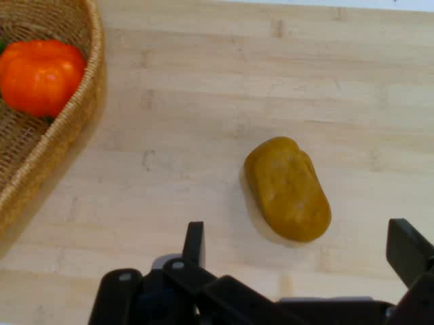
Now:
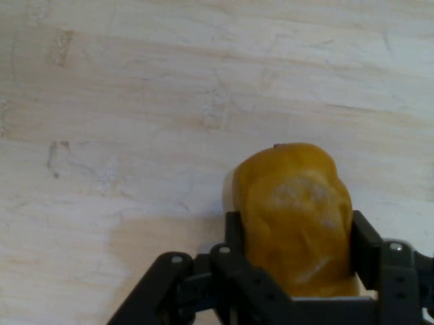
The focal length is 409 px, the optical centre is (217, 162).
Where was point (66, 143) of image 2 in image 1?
[153, 151]
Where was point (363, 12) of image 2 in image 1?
[321, 69]
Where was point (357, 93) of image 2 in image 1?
[321, 113]
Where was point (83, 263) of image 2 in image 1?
[166, 217]
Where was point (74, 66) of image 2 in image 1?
[155, 108]
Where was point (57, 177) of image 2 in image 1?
[148, 170]
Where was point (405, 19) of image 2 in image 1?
[347, 71]
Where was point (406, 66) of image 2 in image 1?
[349, 97]
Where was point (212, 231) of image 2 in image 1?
[242, 196]
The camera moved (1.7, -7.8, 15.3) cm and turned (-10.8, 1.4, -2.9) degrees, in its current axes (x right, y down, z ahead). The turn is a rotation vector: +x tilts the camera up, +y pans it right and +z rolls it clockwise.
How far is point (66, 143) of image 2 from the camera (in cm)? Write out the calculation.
Match in image 1: (153, 151)
Lens distortion: small
Without the rotation = (153, 151) rotated by (10.8, -1.4, 2.9) degrees = (144, 69)
Shift in x = 144 - 66 = 78 px
Pixels from centre = 144 - 217 = -73 px
Depth = (focal length × move right - pixels from centre × move ahead) / shift = (409 × 1.7 - (-73) × 15.3) / 78 = (695.3 - (-1116.9)) / 78 = 1812.2 / 78 = 23.2 cm
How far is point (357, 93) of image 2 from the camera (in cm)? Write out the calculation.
Match in image 1: (321, 113)
Lens distortion: small
Without the rotation = (321, 113) rotated by (10.8, -1.4, 2.9) degrees = (319, 38)
Shift in y = 38 - 93 = -55 px
Pixels from centre = 38 - 162 = -124 px
Depth = (focal length × move down - pixels from centre × move ahead) / shift = (409 × (-7.8) - (-124) × 15.3) / (-55) = (-3190.2 - (-1897.2)) / (-55) = -1293 / (-55) = 23.5 cm
